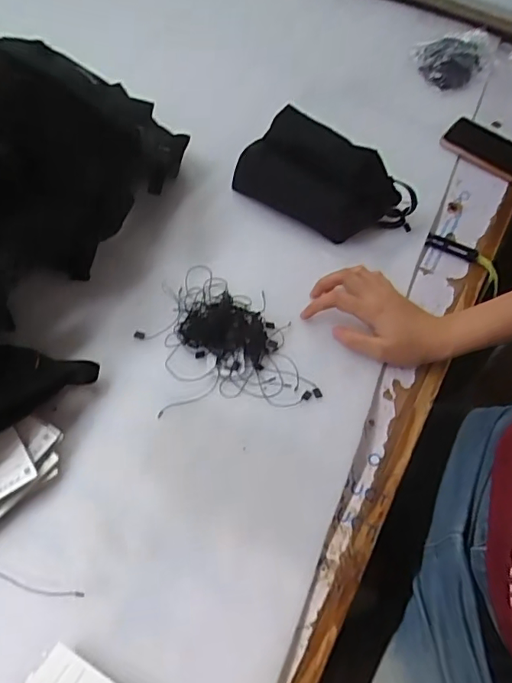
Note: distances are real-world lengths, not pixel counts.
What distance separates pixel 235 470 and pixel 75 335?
0.214 m

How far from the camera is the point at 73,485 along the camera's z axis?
1.508 feet

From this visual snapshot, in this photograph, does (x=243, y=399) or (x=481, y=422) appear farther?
(x=481, y=422)

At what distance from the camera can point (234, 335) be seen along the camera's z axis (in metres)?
0.555

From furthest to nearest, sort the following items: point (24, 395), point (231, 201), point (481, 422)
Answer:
1. point (231, 201)
2. point (481, 422)
3. point (24, 395)

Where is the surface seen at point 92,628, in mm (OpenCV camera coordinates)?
(-122, 214, 404)

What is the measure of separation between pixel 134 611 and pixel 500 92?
914mm

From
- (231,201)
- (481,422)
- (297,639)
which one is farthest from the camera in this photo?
(231,201)

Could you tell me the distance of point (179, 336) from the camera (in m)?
0.554

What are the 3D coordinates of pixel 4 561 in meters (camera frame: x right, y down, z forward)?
(-0.197, 0.173, 0.426)

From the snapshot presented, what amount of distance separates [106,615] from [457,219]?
2.004 feet

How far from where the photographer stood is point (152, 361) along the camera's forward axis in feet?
1.763

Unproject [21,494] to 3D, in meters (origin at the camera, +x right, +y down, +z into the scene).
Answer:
(-0.191, 0.125, 0.441)

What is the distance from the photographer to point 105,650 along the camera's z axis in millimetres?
395

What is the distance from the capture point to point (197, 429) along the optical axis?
49.8 centimetres

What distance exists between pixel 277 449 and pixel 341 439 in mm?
62

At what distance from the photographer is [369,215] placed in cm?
65.4

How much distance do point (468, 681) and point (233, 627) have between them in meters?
0.199

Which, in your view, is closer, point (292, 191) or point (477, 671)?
point (477, 671)

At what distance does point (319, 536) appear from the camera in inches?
18.23

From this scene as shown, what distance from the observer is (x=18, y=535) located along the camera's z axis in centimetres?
43.5

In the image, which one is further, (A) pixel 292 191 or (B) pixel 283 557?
(A) pixel 292 191

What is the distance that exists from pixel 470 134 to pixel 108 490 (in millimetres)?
729
